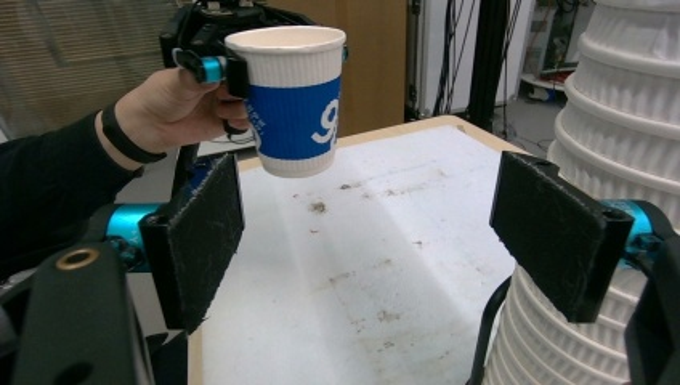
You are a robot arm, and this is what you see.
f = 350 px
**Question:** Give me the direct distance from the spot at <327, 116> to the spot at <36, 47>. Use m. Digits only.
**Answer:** 2.68

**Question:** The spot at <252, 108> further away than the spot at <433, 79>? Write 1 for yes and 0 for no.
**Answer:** 0

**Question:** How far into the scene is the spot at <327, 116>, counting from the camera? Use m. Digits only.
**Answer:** 0.24

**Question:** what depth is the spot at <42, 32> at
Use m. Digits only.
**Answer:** 2.03

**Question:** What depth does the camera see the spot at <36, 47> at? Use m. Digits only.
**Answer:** 2.06

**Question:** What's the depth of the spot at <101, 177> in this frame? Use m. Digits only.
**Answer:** 0.34

